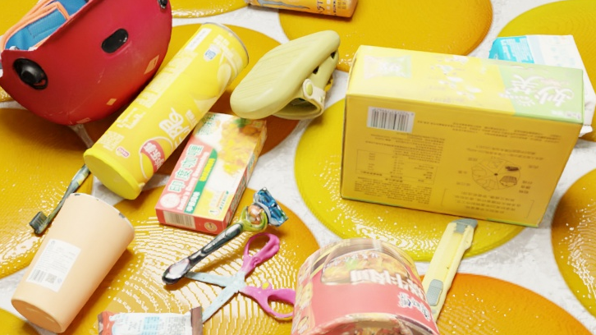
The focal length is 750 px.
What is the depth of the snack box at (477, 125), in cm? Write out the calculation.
Opposite edges: (343, 116), (576, 142)
Physical size parallel to the image plane ≈ 23.0 cm
Size in the image = √((576 - 343)² + (142 - 116)²) = 234 px
Distance = focal length · physical size / size in the image = 750 · 23.0 / 234 = 73.7 cm
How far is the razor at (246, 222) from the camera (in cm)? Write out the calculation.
Opposite edges: (167, 284), (272, 196)
Physical size parallel to the image plane ≈ 13.7 cm
Size in the image = √((272 - 167)² + (284 - 196)²) = 137 px
Distance = focal length · physical size / size in the image = 750 · 13.7 / 137 = 75.0 cm
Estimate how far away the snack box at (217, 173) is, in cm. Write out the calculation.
Opposite edges: (235, 116), (186, 229)
Physical size parallel to the image plane ≈ 13.5 cm
Size in the image = √((235 - 186)² + (229 - 116)²) = 123 px
Distance = focal length · physical size / size in the image = 750 · 13.5 / 123 = 82.3 cm
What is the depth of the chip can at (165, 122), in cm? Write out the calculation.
Opposite edges: (236, 33), (101, 183)
Physical size parallel to the image plane ≈ 22.2 cm
Size in the image = √((236 - 101)² + (183 - 33)²) = 202 px
Distance = focal length · physical size / size in the image = 750 · 22.2 / 202 = 82.4 cm
